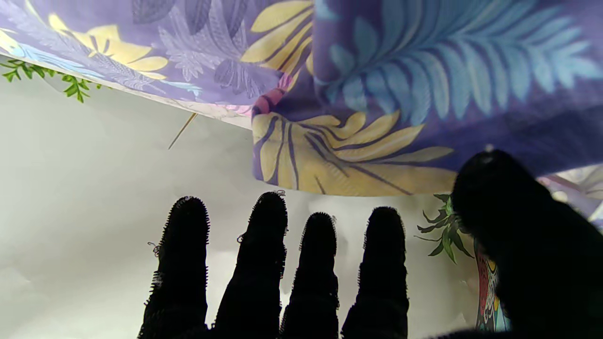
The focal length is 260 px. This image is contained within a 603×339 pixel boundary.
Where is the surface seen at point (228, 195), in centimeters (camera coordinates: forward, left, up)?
(51.7, 13.4, -4.8)

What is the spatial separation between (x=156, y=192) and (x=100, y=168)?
0.294 ft

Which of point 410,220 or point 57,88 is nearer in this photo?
point 57,88

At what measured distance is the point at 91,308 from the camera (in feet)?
1.311

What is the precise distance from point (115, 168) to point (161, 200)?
87 millimetres

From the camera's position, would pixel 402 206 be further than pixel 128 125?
Yes

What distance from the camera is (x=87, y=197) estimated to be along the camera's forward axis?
0.398 m

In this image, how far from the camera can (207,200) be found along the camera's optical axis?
49.5 cm

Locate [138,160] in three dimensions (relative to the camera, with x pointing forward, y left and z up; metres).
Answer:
(0.434, 0.265, 0.019)

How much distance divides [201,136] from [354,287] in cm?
63.9

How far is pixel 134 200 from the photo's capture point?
43.1 centimetres

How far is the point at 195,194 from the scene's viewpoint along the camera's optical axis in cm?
48.3

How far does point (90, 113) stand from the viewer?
1.284 ft

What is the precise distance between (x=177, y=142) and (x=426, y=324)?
934mm

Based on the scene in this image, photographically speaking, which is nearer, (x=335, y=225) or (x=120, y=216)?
(x=120, y=216)

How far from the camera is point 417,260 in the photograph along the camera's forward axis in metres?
0.895

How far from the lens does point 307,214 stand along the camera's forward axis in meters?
0.691

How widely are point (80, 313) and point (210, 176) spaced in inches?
11.39

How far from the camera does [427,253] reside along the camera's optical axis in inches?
36.11

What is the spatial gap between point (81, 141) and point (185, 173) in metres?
0.159

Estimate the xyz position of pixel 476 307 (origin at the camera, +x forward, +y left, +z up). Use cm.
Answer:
(93.5, -66.3, -49.9)
